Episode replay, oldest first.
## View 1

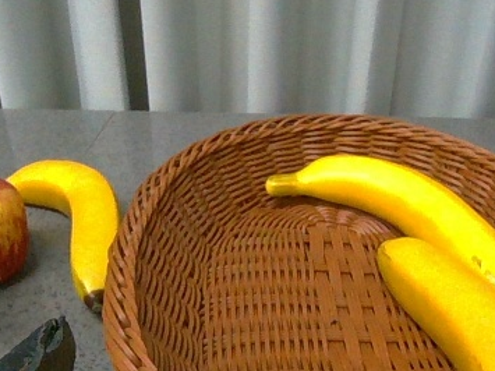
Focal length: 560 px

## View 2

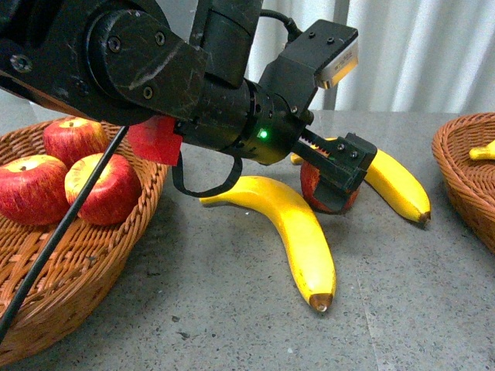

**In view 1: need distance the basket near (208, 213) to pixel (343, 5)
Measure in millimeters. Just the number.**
339

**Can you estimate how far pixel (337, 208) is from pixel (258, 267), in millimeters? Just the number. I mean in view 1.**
93

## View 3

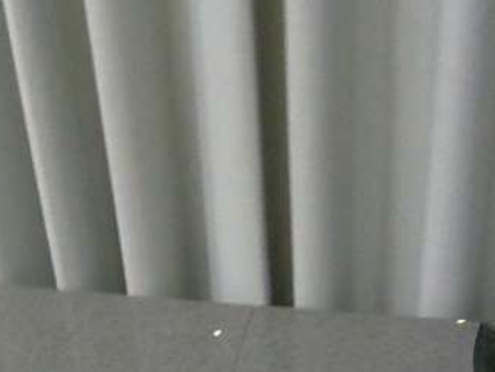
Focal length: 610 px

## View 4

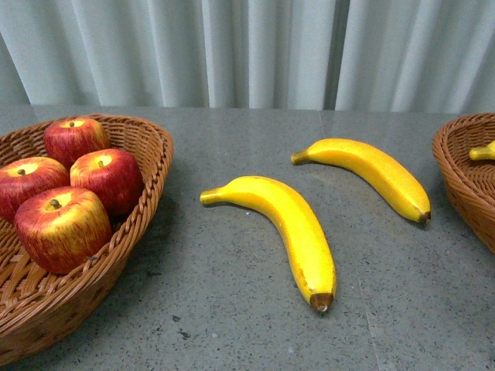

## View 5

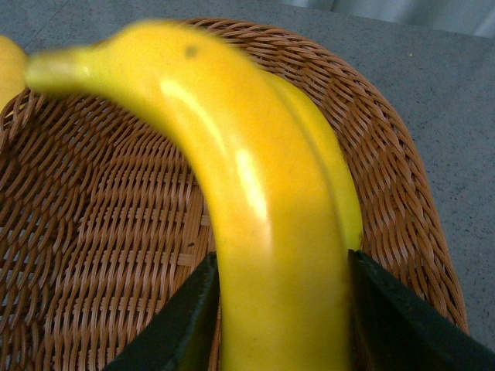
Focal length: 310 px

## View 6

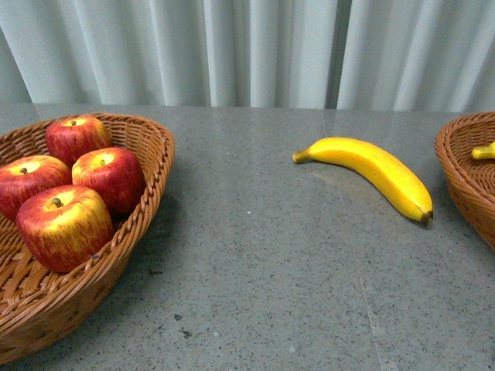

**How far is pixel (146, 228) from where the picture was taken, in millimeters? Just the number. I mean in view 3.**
616

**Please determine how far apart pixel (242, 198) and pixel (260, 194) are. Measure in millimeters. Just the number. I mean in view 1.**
16

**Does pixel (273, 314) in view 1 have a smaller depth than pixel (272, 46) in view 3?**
yes

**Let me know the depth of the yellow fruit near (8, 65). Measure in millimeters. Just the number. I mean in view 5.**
245

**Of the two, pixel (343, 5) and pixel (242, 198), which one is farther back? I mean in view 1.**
pixel (343, 5)

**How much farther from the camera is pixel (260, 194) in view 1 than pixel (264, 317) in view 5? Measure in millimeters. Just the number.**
340

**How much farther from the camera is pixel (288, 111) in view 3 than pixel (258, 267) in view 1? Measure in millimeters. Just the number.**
190

